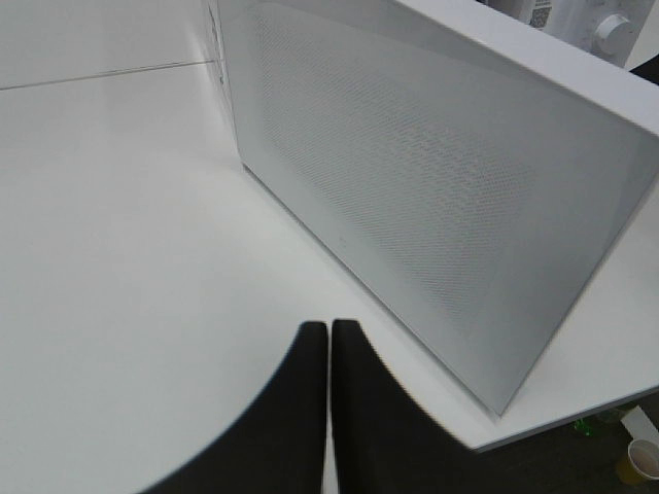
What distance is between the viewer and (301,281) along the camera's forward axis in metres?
0.441

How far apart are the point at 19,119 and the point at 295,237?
0.367 meters

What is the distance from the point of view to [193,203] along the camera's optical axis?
1.653 feet

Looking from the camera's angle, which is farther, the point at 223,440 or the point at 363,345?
the point at 363,345

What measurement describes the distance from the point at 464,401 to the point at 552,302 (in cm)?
14.5

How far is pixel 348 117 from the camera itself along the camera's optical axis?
1.115 ft

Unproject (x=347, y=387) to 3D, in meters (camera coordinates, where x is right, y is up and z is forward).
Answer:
(0.003, -0.028, 0.087)

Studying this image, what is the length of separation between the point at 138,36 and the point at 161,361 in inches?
20.07

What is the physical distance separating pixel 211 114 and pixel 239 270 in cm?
23.5

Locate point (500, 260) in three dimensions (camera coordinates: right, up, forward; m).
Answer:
(0.094, -0.020, 0.277)

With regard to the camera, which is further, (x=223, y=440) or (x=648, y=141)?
(x=648, y=141)

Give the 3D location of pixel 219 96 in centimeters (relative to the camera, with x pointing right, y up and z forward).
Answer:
(-13.2, 15.7, 62.5)

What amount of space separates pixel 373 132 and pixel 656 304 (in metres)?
0.298

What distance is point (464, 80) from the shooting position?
244 millimetres

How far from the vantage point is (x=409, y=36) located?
0.262m

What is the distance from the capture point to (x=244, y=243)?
1.539ft

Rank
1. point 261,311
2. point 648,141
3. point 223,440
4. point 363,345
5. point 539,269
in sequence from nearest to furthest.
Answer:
point 223,440
point 363,345
point 648,141
point 539,269
point 261,311

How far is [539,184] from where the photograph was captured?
0.769ft

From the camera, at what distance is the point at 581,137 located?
207mm

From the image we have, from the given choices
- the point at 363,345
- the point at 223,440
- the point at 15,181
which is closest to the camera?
the point at 223,440

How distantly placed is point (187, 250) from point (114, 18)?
1.545ft

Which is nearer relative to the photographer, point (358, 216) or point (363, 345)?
point (363, 345)

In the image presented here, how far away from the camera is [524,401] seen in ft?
1.222
